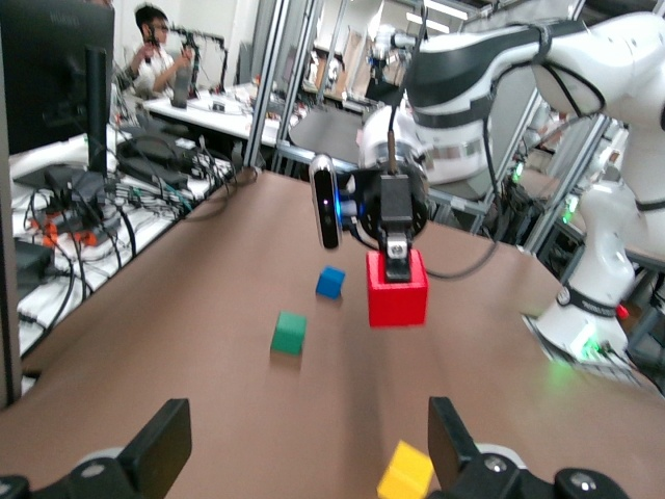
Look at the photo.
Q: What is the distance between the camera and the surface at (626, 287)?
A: Approx. 91.8 cm
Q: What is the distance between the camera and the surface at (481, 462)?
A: Approx. 10.7 cm
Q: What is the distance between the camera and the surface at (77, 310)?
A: Approx. 64.4 cm
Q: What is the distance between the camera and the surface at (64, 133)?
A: Approx. 93.6 cm
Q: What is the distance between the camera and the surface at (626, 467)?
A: Approx. 68.5 cm
